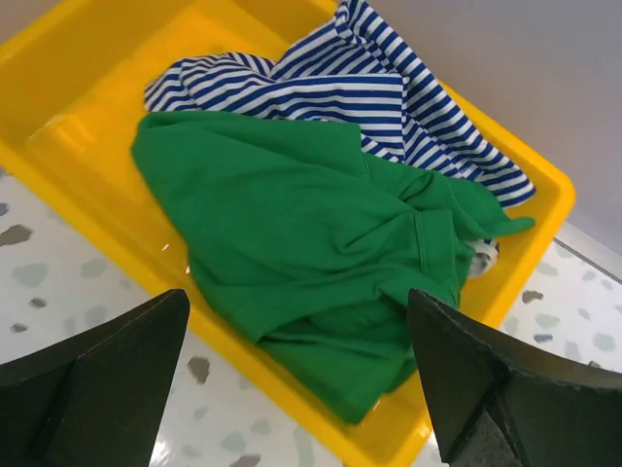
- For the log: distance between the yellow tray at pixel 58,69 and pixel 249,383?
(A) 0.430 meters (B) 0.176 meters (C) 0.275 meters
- (C)
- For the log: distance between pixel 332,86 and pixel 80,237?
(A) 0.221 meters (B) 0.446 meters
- (A)
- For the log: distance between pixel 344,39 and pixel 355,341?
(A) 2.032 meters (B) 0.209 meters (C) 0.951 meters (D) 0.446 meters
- (B)
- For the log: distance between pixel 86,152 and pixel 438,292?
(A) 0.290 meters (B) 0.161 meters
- (A)
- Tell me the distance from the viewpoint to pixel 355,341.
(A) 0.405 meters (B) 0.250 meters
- (B)
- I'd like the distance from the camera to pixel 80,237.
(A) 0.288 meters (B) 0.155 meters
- (A)
